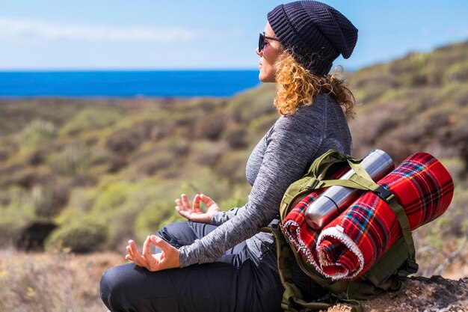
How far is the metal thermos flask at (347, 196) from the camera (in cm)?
195.4
